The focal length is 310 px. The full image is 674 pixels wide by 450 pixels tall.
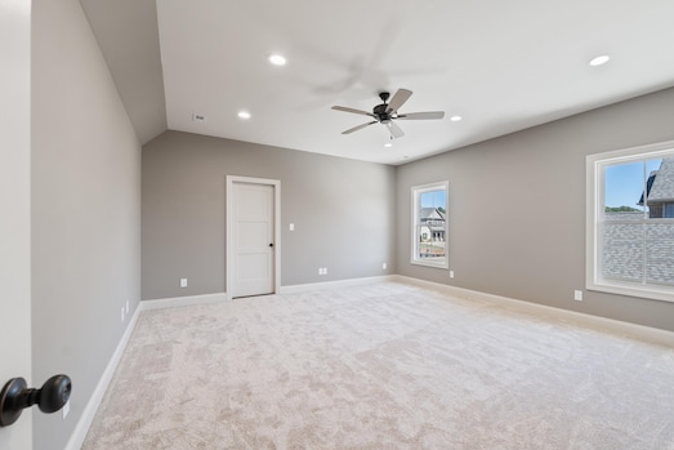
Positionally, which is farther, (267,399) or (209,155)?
(209,155)

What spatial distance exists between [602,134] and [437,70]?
2.40 meters

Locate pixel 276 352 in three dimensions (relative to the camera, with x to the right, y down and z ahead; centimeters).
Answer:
(-56, 122, 306)

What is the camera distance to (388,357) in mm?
2865

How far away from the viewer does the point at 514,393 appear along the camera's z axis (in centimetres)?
219

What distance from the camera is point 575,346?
117 inches

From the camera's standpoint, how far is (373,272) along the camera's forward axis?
6664mm

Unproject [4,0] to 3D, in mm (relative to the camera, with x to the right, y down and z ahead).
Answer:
(-575, -391, 589)

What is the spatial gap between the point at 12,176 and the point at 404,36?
8.28 ft

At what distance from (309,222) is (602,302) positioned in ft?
14.8

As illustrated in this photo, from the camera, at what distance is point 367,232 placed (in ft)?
21.6

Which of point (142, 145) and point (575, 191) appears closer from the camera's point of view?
point (575, 191)

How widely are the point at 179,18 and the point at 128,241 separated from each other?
8.02 ft

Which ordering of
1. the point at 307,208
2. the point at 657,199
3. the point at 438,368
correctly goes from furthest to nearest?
1. the point at 307,208
2. the point at 657,199
3. the point at 438,368

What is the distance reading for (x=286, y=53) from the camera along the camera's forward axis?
268 cm

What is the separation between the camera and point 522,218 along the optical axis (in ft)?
14.4

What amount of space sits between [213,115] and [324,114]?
145 cm

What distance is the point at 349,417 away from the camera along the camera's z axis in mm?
2010

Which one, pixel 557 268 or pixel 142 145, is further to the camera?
pixel 142 145

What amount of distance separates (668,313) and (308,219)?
505cm

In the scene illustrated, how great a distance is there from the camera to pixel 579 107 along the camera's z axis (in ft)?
11.6

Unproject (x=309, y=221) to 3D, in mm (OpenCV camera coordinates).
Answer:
(-477, -75, 5930)

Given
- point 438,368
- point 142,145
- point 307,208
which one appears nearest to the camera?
point 438,368
